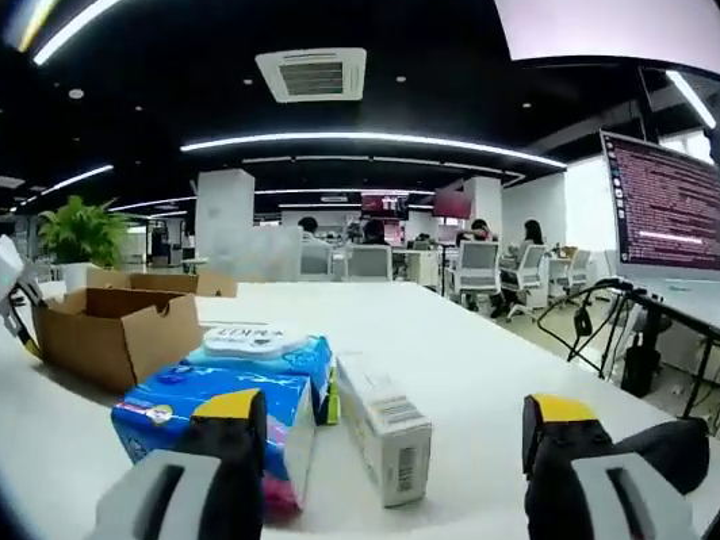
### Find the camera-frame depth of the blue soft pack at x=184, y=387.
16 centimeters.

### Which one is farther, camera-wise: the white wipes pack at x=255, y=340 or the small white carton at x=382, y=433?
The white wipes pack.

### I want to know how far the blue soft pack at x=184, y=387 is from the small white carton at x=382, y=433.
14 centimeters.

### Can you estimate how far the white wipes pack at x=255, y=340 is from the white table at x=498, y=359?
31 centimeters.

